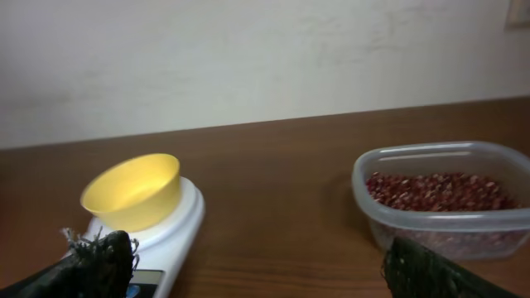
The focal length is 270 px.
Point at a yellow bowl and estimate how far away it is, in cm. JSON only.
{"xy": [131, 195], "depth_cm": 38.1}
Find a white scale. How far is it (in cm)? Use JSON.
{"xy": [166, 239], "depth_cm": 31.8}
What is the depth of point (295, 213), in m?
0.36
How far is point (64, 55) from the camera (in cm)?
64.4
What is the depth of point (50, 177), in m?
0.59
